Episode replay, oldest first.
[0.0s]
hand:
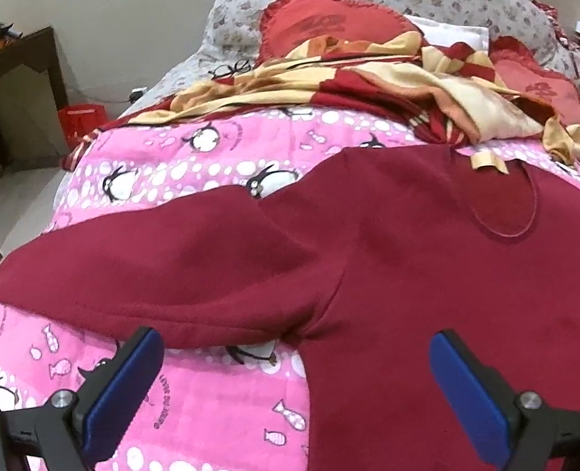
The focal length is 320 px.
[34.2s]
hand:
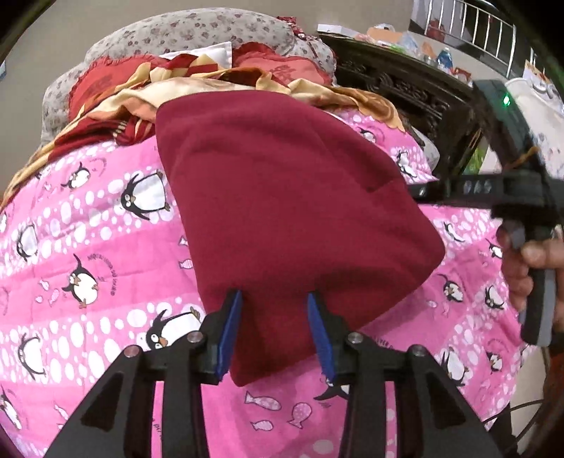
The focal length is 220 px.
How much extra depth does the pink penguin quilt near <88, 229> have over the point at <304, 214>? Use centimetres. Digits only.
2.3

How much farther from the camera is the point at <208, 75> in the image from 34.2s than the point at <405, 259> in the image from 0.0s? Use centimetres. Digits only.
4.9

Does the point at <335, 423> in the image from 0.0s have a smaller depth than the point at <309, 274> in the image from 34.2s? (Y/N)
N

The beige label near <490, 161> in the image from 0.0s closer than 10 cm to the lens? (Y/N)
N

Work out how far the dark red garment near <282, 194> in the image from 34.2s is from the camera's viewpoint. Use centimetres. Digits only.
14.7

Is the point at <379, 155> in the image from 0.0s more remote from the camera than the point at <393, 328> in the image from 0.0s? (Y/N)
Y

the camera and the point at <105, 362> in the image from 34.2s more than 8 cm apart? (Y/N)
Y

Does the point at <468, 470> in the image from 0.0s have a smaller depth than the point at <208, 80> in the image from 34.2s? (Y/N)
Y

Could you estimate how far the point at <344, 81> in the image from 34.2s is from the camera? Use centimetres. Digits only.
94.3

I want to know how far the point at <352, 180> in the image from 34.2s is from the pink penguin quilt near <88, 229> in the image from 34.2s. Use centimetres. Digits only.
26.4

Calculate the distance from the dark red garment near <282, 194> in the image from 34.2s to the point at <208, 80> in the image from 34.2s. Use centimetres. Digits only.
28.8

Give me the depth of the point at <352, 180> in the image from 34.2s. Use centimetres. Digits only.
16.5

